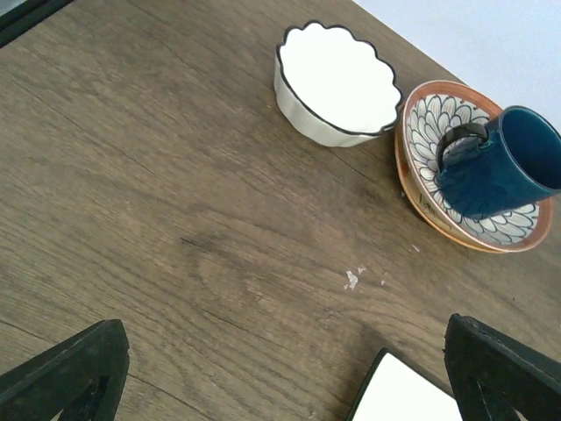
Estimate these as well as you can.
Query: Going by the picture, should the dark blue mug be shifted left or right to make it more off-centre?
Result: right
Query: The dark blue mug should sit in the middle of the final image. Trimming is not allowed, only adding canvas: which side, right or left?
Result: right
